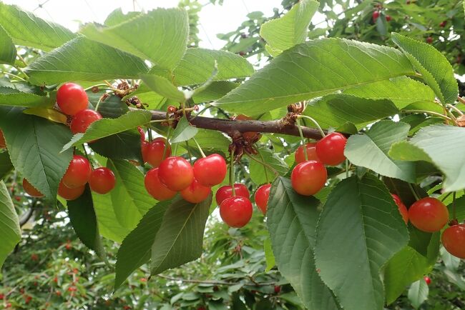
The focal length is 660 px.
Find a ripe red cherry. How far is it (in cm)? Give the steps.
Location: (428, 214)
Edge pixels: (408, 212), (448, 217)
Apparent span = √((448 − 408)² + (217 − 212)²) = 40 px
Physical span ≈ 2.2 cm
Distance from the camera = focal length × physical span / apparent span = 660 × 2.2 / 40 = 36.3 cm
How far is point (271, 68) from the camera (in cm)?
36.2
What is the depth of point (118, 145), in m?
0.419
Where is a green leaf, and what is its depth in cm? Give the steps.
Location: (315, 73)
Edge pixels: (214, 103), (400, 52)
Apparent span = √((400 − 214)² + (103 − 52)²) = 193 px
Physical span ≈ 10.7 cm
Distance from the camera = focal length × physical span / apparent span = 660 × 10.7 / 193 = 36.6 cm
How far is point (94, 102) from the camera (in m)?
0.421
